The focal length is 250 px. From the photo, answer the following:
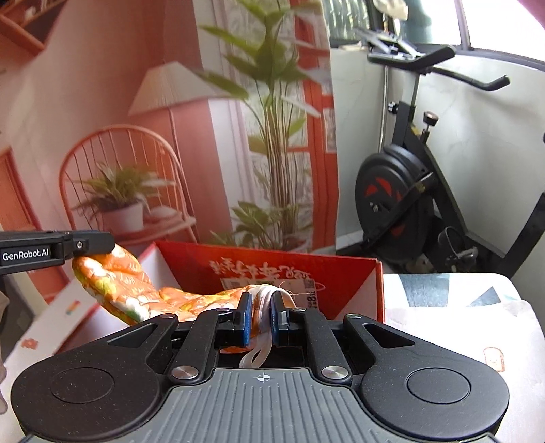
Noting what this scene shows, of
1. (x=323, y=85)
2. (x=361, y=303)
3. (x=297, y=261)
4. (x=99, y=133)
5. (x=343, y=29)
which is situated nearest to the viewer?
(x=361, y=303)

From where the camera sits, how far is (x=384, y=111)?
41.97 inches

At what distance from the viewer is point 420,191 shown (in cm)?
77.5

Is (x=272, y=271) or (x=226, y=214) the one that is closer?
(x=272, y=271)

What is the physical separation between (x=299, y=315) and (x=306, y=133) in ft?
2.591

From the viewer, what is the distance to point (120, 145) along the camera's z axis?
64.6 cm

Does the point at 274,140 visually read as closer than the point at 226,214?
Yes

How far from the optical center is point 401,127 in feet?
2.643

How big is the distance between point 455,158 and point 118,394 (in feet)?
4.167

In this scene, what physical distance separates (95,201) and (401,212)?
3.664 feet

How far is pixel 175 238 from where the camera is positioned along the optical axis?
85.3 centimetres

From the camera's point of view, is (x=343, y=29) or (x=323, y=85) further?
(x=343, y=29)

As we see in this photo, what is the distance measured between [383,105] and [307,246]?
0.843 m

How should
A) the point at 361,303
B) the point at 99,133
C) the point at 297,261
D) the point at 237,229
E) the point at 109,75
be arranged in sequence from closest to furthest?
the point at 361,303 < the point at 297,261 < the point at 109,75 < the point at 99,133 < the point at 237,229

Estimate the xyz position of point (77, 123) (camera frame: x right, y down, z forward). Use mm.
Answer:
(-550, -351, 565)

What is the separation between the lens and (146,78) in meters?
0.569

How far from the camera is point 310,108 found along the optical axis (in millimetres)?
738

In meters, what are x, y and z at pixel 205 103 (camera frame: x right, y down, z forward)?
(-0.159, -0.393, 0.657)

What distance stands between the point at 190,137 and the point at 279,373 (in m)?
0.753

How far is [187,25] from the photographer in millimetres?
513

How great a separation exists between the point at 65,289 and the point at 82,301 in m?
0.105

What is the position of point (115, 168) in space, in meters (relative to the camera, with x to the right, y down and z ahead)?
(-0.444, -0.218, 0.677)

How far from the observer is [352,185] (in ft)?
4.186
